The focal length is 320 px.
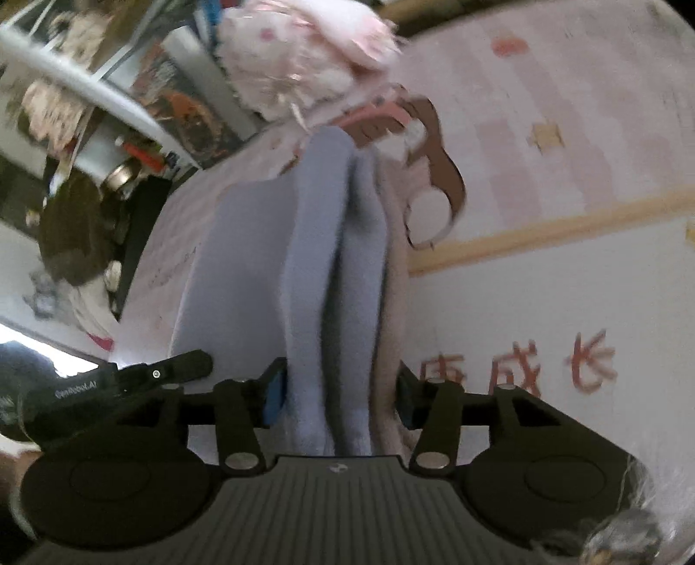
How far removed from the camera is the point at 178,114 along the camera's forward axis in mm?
441

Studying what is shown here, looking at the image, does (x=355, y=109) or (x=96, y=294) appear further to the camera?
(x=96, y=294)

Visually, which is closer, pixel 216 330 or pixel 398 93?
pixel 216 330

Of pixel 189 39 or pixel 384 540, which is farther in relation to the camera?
pixel 189 39

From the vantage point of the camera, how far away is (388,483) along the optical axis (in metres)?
0.05

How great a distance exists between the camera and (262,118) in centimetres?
45.9

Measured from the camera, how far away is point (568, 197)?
0.455ft

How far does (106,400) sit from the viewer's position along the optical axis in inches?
5.97

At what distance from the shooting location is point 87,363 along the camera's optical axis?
2.11 meters

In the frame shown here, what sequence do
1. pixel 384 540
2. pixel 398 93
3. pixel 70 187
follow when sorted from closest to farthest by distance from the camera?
pixel 384 540
pixel 398 93
pixel 70 187

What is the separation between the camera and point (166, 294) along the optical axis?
43.4 cm

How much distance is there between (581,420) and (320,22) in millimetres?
390

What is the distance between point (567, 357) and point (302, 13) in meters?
0.38

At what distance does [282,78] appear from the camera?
0.33 m

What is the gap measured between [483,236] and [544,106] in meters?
0.12

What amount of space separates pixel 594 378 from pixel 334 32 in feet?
1.20

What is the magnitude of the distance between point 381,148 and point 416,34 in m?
0.22

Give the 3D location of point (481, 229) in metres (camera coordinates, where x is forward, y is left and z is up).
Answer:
(0.169, -0.082, 0.034)

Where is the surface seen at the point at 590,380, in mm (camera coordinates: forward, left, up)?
(104, -111, -40)

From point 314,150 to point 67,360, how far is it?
115.71 inches

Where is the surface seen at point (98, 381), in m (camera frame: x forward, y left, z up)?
(0.151, 0.142, -0.055)

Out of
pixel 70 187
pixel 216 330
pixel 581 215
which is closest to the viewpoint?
pixel 581 215

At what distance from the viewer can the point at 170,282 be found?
44.2 cm
